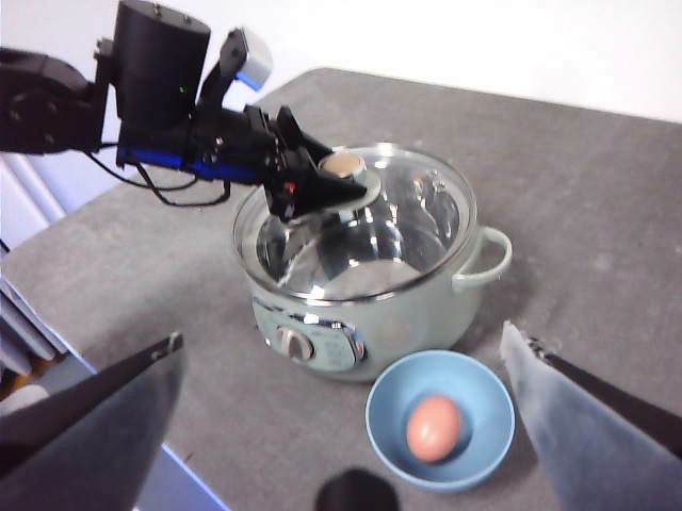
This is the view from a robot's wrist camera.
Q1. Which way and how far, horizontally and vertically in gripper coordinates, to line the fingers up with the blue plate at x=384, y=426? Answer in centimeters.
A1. Move the gripper 3.1 cm right and 21.9 cm down.

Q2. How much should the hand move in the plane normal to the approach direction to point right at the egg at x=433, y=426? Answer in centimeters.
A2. To center the egg at x=433, y=426 on the tool axis, the gripper moves 7.1 cm right and 20.9 cm down.

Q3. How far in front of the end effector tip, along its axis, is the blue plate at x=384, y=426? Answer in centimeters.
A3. 22.0 cm along the approach axis.

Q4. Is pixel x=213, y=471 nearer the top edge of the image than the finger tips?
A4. No.

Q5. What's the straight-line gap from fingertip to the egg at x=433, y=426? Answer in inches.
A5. 11.9 in away.

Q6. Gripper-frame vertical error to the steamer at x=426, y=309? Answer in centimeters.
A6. The gripper's vertical error to the steamer at x=426, y=309, expressed in its own frame, is 12.4 cm down.

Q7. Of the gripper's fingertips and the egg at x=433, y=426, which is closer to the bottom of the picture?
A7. The egg at x=433, y=426 is closer to the bottom edge than the gripper's fingertips.

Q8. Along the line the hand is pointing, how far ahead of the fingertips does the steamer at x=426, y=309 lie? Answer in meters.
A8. That'd be 0.257 m.

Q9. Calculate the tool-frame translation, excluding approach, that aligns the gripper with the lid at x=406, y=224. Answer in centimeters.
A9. To line the gripper up with the lid at x=406, y=224 in its own frame, it should move 6.8 cm right and 9.8 cm down.

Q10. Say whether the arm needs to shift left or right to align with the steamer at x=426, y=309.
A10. For the steamer at x=426, y=309, it's right.

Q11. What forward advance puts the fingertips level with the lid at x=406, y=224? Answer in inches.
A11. 16.5 in in the pointing direction.

